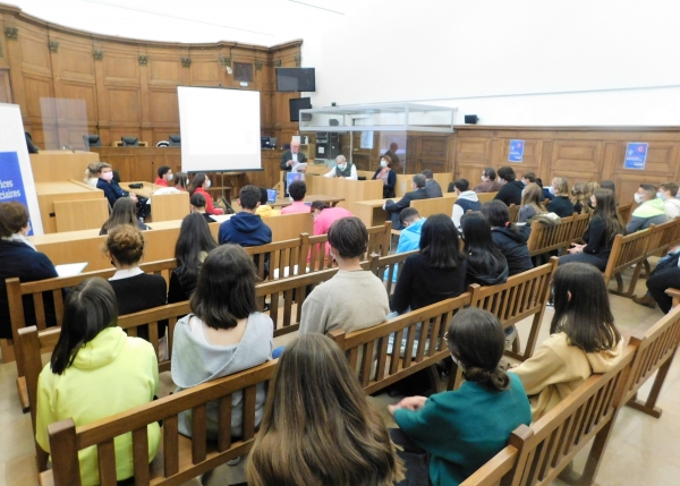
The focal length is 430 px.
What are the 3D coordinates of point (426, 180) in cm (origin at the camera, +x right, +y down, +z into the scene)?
(122, -87, 605)

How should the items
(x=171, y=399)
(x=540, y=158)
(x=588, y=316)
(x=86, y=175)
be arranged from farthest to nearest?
(x=540, y=158) > (x=86, y=175) > (x=588, y=316) > (x=171, y=399)

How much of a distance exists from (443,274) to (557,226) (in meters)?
2.62

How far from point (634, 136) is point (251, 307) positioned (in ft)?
21.7

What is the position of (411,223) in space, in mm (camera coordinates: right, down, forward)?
(580, -155, 3475)

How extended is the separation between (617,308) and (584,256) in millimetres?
541

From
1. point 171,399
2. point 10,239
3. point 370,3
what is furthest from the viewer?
point 370,3

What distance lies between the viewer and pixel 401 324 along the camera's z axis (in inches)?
74.2

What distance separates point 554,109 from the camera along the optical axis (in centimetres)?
694

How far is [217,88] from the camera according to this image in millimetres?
7285

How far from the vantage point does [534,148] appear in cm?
712

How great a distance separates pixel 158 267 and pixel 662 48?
685cm

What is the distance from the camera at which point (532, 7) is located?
694 cm

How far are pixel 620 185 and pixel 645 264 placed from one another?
2.37m

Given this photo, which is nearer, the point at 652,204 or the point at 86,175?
the point at 652,204

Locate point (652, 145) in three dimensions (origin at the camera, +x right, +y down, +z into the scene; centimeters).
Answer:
(430, -134, 593)

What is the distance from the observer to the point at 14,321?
6.79ft

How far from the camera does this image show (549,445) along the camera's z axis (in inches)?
54.9

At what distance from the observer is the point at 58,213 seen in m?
4.43

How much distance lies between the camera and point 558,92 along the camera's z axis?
6.86 metres

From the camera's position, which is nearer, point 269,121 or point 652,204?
point 652,204

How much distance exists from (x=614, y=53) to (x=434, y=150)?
10.3 ft
